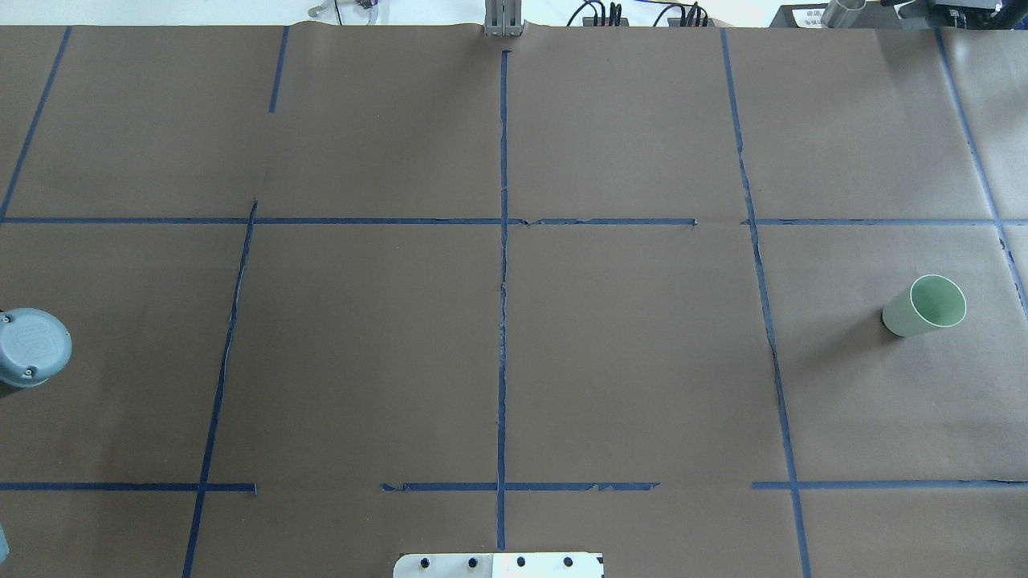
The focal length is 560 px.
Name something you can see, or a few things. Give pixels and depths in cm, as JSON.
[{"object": "small metal cup", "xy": [838, 14], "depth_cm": 107.5}]
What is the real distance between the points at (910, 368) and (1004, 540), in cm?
24.2
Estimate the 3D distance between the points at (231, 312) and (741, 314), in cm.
77.2
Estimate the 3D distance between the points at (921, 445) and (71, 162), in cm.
138.7
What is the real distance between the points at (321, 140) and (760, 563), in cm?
91.7
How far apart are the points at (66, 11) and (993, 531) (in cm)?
188.1
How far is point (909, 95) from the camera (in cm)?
98.5
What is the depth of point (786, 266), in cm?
87.3
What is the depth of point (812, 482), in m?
0.76
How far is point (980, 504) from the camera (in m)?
0.76
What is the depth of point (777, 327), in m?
0.84
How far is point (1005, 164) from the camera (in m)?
0.94
